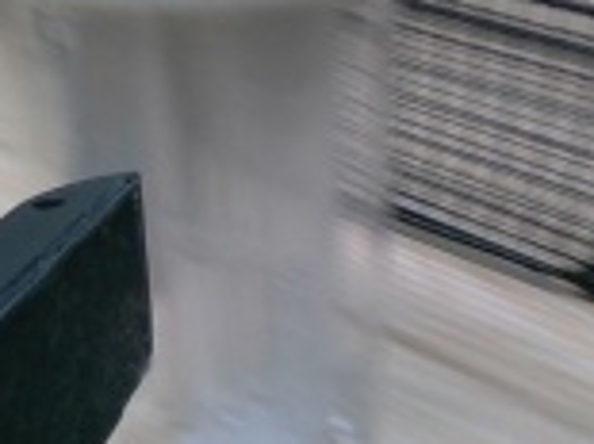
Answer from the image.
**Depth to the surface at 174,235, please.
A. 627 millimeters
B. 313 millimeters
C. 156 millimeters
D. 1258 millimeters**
C

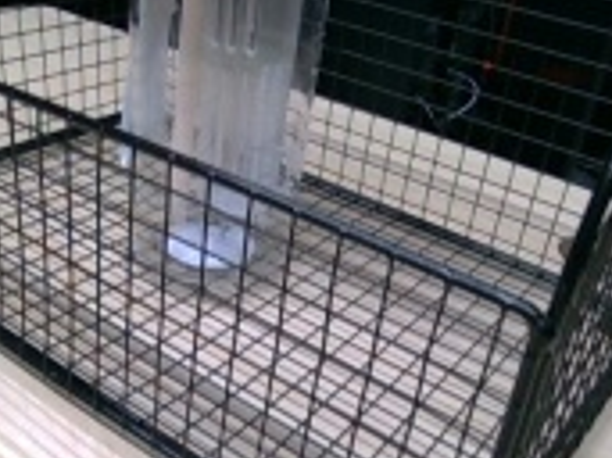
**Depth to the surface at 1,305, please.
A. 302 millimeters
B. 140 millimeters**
A

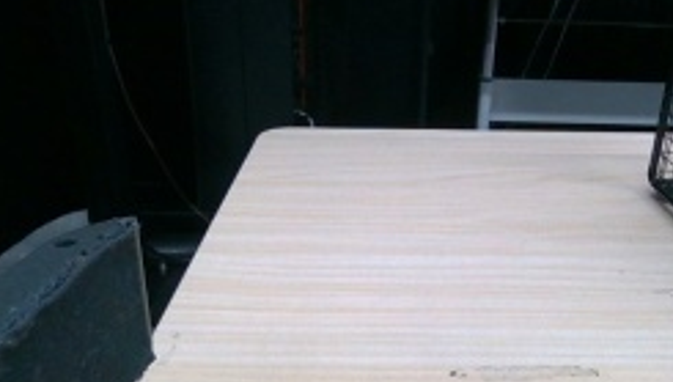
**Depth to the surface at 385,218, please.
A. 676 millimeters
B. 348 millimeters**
B

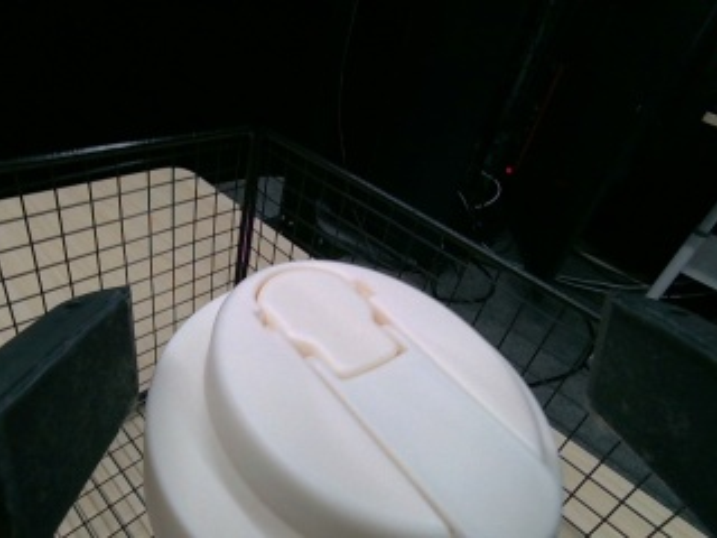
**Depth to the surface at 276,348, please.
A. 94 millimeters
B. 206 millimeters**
A

